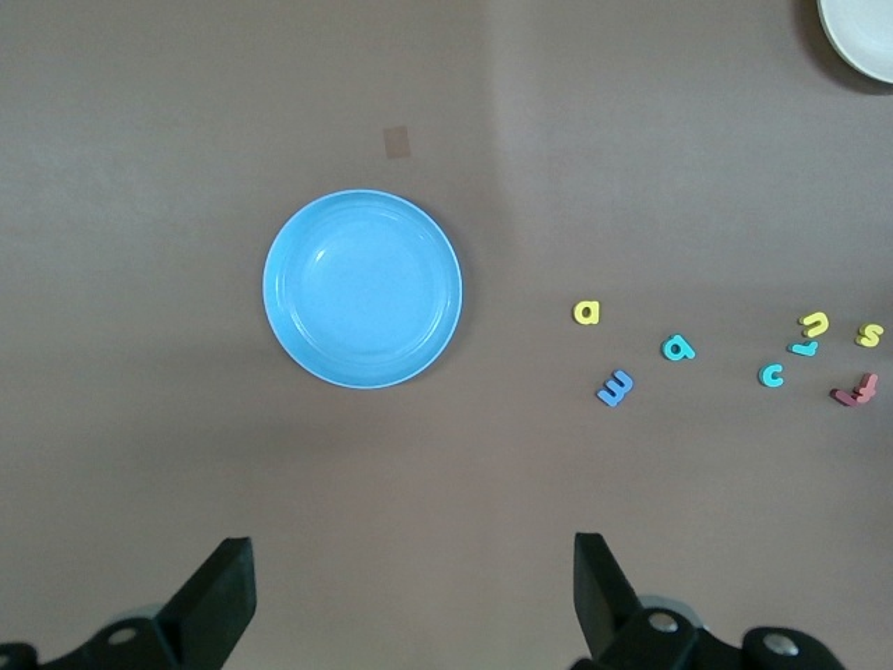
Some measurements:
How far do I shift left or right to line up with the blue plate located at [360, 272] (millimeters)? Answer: left 82 mm
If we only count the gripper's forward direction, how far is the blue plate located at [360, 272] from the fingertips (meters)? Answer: 0.399 m
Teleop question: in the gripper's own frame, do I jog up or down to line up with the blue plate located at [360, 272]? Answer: up
